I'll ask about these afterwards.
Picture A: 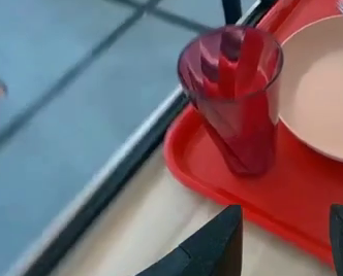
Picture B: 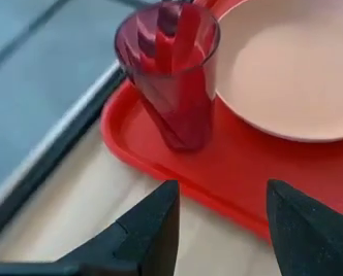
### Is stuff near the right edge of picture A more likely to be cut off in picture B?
no

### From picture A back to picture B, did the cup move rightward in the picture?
no

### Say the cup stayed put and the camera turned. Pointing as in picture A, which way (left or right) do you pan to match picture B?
right

